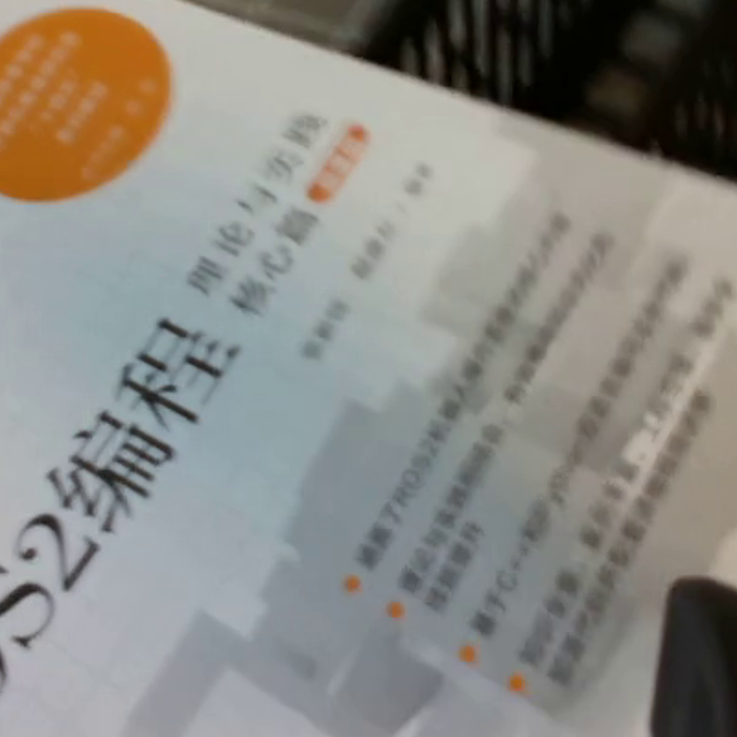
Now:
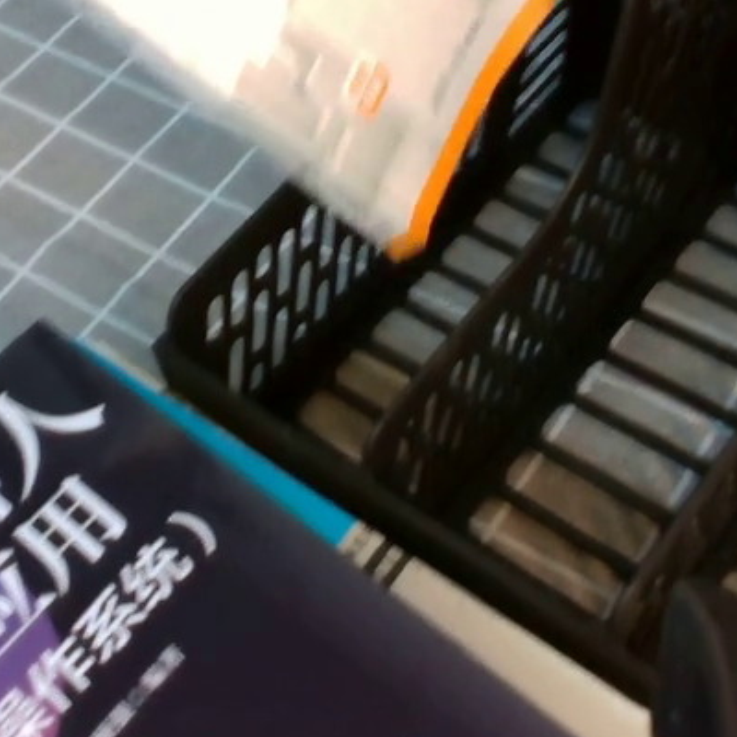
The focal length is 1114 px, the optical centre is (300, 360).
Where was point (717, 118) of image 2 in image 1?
out of view
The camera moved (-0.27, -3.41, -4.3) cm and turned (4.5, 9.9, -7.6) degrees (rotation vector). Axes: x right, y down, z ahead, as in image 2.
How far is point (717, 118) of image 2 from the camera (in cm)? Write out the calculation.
Same point in image 1: out of view, so can't triangulate
Estimated depth ≈ 44.5 cm
